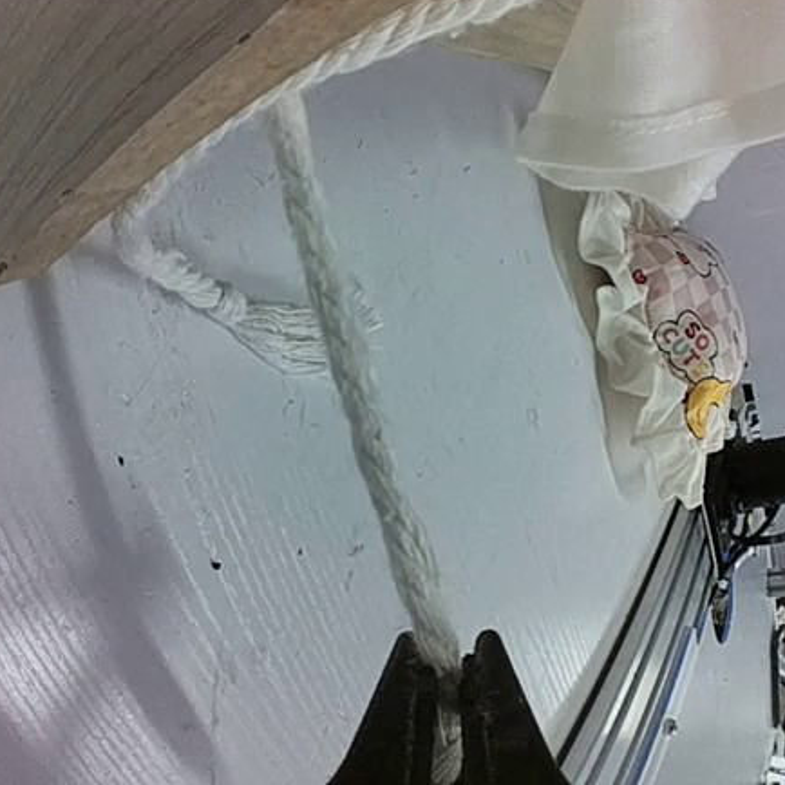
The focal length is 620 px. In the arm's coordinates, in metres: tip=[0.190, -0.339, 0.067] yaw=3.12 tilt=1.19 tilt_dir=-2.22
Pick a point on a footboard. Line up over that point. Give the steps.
Footboard: at (127, 80)
Going straight down, the gripper lands at: (225, 631)
Gap right in the image ≈ -0.072 m
Gap up in the image ≈ 0.064 m
Image right, in the arm's axes = (cos(yaw), sin(yaw)) = (cos(3.12), sin(3.12)) = (-1.000, 0.022)
Image up, in the arm's axes = (-sin(yaw), cos(yaw)) = (-0.022, -1.000)
Move = gap right × image right + gap up × image up = -0.072 × (-1.000, 0.022) + 0.064 × (-0.022, -1.000) = (0.071, -0.066) m
New position = tip + move = (0.190, -0.339) + (0.071, -0.066) = (0.261, -0.405) m
Length of the move = √(0.071² + (-0.066)²) = 0.097 m
Lined up before the move (within 0.02 m)? 0.097 ≥ 0.02, so no
